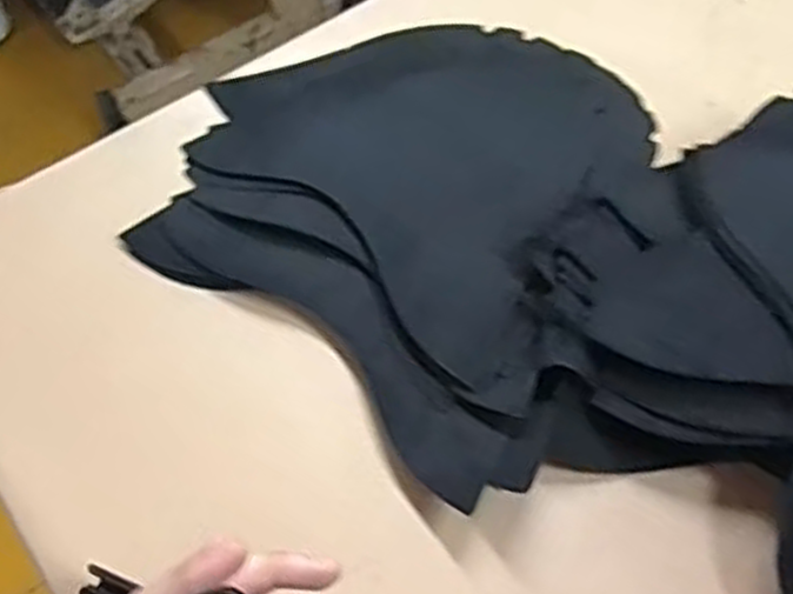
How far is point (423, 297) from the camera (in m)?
0.56
